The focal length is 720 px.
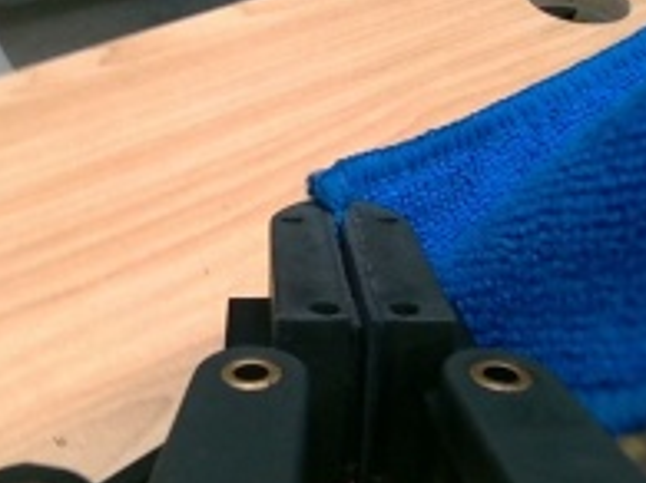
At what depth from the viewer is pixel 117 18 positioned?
5.123 feet

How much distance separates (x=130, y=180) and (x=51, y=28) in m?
1.44

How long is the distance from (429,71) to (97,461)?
0.689 feet

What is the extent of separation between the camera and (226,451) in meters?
0.06

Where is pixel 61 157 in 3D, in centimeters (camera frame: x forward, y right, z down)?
(25.6, -9.6, -3.1)

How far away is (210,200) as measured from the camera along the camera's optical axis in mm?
244

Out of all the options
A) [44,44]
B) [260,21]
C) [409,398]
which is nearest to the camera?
[409,398]

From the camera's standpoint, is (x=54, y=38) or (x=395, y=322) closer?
(x=395, y=322)

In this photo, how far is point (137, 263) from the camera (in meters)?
0.22

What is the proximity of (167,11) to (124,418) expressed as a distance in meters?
1.55

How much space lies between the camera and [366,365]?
0.274 ft

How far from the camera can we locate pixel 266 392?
0.07 m

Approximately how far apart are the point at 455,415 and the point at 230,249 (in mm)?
165

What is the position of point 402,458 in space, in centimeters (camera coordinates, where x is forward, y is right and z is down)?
(8.5, 0.9, 2.5)

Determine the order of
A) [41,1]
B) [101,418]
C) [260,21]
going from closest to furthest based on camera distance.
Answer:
[101,418], [260,21], [41,1]

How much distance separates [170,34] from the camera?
0.32 m

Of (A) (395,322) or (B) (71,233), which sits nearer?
(A) (395,322)

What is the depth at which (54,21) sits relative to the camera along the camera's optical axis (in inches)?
60.46

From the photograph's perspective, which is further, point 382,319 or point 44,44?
point 44,44

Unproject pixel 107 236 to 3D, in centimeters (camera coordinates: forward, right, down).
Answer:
(23.0, -7.0, -0.2)

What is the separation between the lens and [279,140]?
0.885ft

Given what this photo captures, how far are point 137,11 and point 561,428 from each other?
166.8 centimetres
